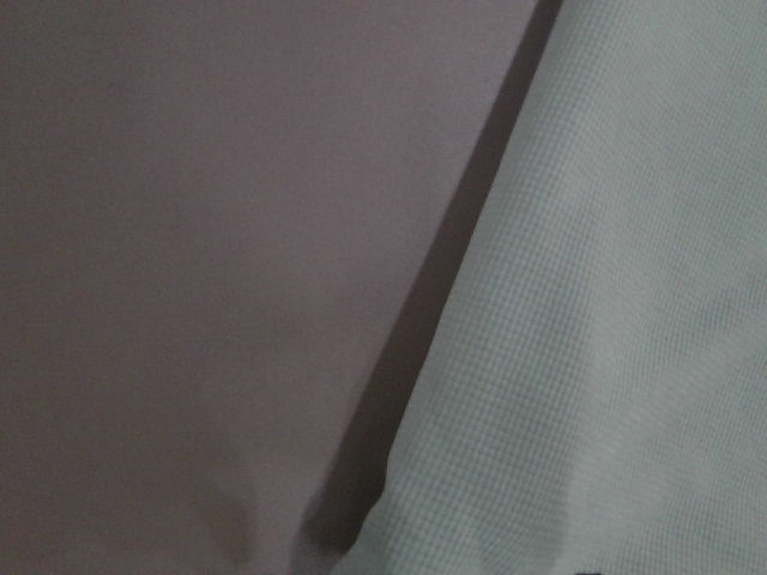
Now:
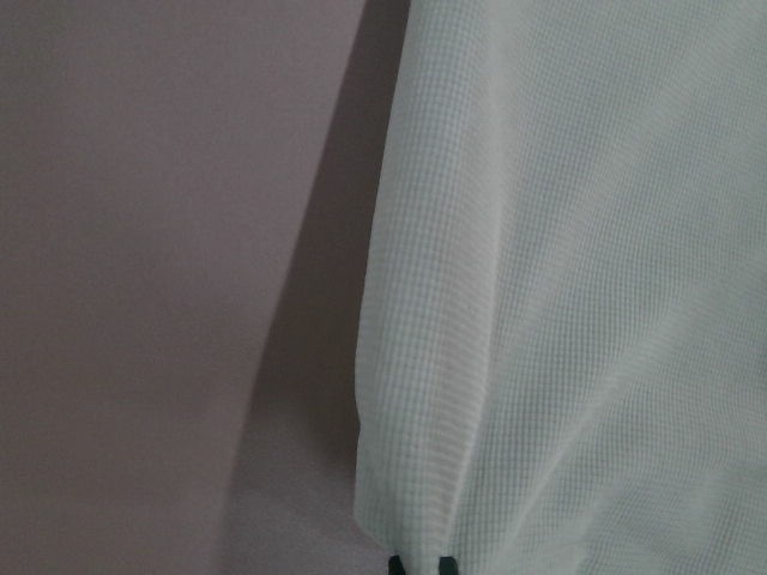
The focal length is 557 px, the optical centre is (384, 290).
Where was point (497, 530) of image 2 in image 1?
out of view
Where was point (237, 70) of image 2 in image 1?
[360, 145]
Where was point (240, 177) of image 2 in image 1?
[351, 258]
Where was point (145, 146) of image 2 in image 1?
[259, 219]
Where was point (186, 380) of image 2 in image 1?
[274, 469]
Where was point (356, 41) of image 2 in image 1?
[483, 123]
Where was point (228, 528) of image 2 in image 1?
out of view
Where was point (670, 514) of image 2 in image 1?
out of view
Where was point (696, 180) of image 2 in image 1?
out of view
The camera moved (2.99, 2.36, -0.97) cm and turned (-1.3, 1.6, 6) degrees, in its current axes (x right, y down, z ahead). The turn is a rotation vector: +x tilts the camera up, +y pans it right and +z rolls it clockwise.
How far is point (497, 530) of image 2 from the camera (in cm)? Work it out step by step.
In image 1: out of view, so can't triangulate
Estimated depth ≈ 16.5 cm
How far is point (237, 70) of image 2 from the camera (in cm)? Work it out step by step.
In image 1: (360, 145)
Lens distortion: small
With the camera's turn undone = (360, 145) rotated by (1.3, -1.6, -6) degrees = (328, 135)
Disparity in x = 328 - 237 = 91 px
Pixels from centre = 328 - 384 = -56 px
Depth = (focal length × move right - pixels from centre × move ahead) / disparity = (557 × 2.99 - (-56) × (-0.97)) / 91 = (1665.43 - 54.32) / 91 = 1611.11 / 91 = 17.7 cm
